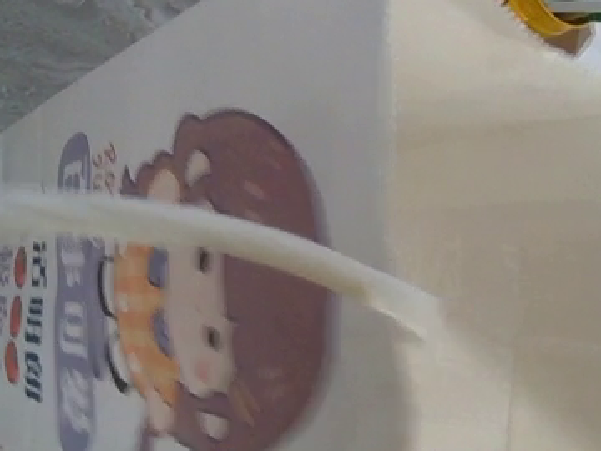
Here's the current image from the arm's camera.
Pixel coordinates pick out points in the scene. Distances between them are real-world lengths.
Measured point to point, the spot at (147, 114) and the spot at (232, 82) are 1.5 in apart.
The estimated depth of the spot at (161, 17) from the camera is 15.1 in.
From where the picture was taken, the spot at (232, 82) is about 5.1 in away.
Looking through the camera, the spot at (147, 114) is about 6.2 in away.
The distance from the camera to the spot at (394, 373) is 3.6 in.
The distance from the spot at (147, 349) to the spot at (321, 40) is 2.9 in.
